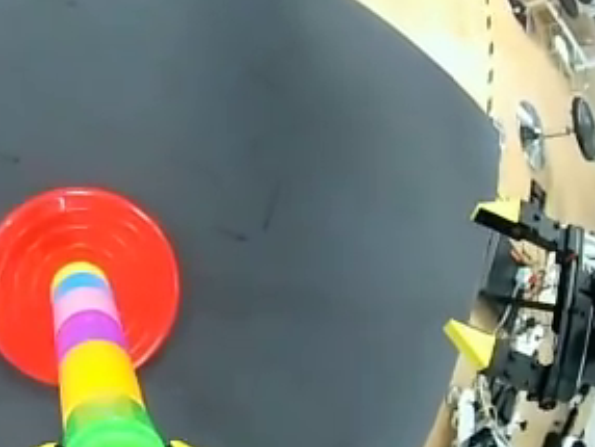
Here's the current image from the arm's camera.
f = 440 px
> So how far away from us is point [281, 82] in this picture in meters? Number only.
0.441
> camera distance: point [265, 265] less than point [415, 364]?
yes
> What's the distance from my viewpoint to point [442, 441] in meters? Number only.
1.800
